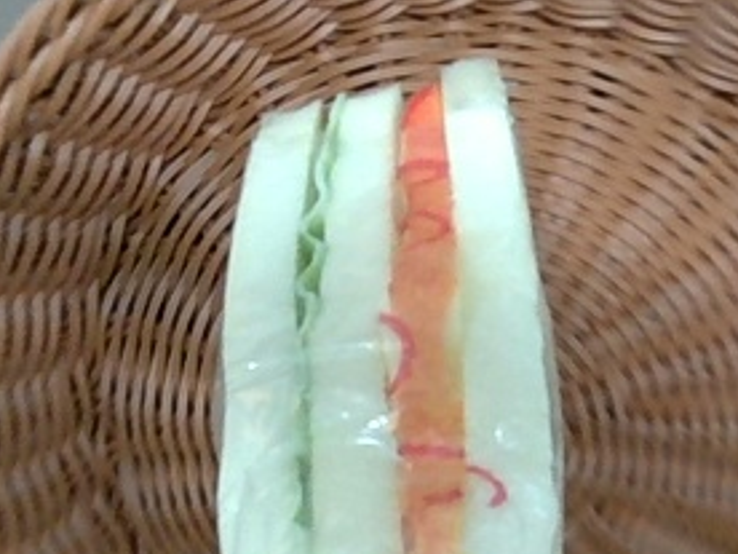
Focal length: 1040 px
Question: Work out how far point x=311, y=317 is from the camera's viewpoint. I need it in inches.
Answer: That's 5.9in.

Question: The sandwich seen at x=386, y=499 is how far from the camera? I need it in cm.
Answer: The sandwich seen at x=386, y=499 sits about 13.8cm away.

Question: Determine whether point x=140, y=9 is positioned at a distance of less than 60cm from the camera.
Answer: Yes.

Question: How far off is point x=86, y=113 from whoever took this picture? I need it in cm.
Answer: It's roughly 26.4cm from the lens.

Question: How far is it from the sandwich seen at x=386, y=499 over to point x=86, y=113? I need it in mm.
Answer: ~160mm

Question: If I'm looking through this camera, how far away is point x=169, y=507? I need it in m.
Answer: That's 0.305m.

